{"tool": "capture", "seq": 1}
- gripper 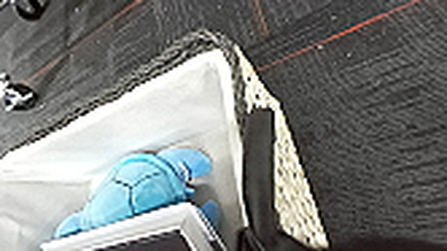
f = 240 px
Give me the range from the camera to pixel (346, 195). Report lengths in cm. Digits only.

27.1

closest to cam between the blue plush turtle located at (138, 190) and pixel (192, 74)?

pixel (192, 74)

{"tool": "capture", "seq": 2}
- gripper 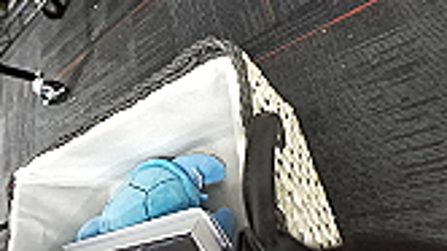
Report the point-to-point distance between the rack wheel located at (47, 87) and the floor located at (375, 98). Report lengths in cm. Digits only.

80.2

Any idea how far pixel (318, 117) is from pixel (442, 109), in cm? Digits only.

13.0

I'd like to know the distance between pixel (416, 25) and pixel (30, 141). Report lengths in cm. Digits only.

109.4

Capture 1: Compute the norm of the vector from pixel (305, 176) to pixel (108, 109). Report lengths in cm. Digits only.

24.0

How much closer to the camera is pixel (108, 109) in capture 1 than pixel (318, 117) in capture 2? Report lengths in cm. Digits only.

9.4

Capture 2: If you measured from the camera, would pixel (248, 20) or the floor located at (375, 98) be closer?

floor located at (375, 98)

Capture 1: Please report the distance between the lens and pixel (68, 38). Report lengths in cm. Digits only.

64.4

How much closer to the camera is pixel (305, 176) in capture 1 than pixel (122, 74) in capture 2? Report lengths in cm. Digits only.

30.1

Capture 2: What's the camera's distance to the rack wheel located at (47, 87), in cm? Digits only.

67.0

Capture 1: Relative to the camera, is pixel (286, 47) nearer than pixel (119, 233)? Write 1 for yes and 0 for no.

0

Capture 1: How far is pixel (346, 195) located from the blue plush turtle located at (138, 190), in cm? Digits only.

24.4

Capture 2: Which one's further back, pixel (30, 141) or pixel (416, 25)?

pixel (30, 141)

